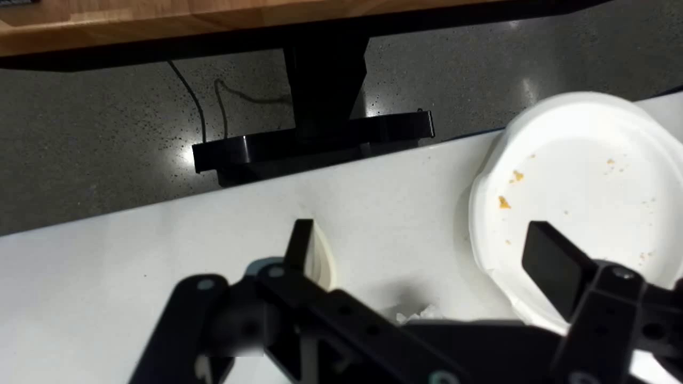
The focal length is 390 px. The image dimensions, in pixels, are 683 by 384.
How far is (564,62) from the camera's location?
1201 millimetres

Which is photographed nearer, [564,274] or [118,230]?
[564,274]

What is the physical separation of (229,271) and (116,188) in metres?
1.019

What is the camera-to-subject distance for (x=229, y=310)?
10.8 cm

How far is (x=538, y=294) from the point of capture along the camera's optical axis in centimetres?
23.2

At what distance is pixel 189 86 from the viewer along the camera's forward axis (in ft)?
3.652

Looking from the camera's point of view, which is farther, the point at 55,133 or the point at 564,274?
the point at 55,133

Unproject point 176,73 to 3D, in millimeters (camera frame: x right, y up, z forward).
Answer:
(-474, 340, 1110)

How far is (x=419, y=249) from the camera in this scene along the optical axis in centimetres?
23.0

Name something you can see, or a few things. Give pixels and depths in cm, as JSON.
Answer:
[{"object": "counter", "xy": [395, 213], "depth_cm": 23.1}, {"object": "plate", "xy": [598, 186], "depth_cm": 24.2}]

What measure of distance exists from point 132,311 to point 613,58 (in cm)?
146.4

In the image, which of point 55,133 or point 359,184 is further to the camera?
point 55,133

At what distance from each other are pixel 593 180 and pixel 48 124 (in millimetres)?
1276

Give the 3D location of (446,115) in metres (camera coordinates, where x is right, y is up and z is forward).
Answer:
(0.302, 0.230, 1.156)

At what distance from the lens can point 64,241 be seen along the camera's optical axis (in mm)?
215

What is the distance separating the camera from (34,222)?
104.6cm

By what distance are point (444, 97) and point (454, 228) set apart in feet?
3.287

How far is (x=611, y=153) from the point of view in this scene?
0.800ft
